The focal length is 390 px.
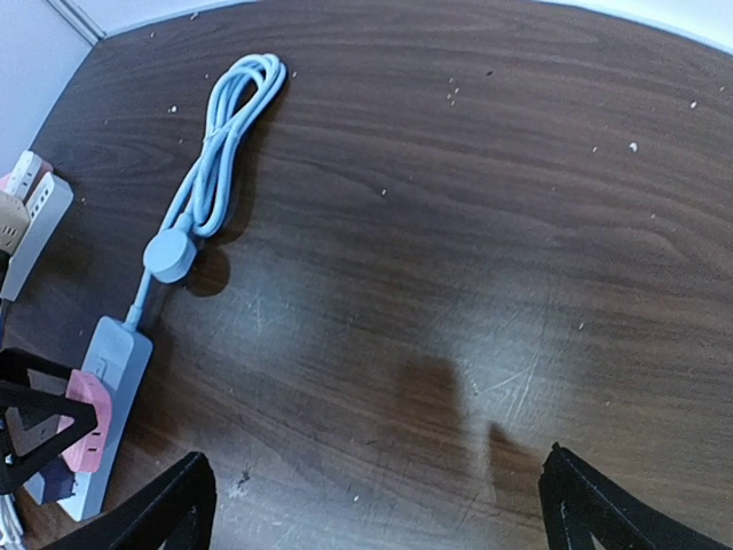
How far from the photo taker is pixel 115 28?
48.6 centimetres

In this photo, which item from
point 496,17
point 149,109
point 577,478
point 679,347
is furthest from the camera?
point 149,109

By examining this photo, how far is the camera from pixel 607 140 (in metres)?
0.227

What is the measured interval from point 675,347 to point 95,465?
0.384m

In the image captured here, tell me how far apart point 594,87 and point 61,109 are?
697 millimetres

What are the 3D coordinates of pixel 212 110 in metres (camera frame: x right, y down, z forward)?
(-0.135, -0.137, 0.291)

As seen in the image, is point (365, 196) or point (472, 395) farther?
point (365, 196)

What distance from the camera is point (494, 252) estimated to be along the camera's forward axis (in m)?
0.224

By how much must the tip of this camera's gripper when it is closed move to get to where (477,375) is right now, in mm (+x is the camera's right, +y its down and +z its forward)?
(57, 2, 113)

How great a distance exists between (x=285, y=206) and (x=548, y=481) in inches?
9.19

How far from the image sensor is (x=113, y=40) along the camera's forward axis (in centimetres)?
45.9

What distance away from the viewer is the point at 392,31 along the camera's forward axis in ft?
0.986

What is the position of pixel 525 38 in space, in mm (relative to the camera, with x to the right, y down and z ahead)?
(129, -197, 269)

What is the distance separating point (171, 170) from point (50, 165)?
24.5cm

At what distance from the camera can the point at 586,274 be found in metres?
0.207

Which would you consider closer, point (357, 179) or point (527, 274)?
point (527, 274)

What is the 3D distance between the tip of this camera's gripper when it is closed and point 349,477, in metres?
0.129

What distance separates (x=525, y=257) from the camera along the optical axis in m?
0.219

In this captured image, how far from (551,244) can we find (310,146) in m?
0.183

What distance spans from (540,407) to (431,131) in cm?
19.3

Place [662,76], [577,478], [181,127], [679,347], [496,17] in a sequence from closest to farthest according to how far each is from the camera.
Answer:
1. [577,478]
2. [679,347]
3. [662,76]
4. [496,17]
5. [181,127]

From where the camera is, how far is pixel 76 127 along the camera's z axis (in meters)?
0.397

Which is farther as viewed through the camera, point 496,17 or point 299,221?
point 496,17

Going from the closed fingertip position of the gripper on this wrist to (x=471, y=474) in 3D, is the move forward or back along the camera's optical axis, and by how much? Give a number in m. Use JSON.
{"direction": "forward", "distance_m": 0.097}

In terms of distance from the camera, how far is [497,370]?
0.204 meters

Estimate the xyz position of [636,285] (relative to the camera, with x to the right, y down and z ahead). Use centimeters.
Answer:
(15.9, 0.8, 19.7)

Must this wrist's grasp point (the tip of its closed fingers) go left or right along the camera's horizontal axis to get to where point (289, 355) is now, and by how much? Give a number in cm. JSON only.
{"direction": "left", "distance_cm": 5.3}
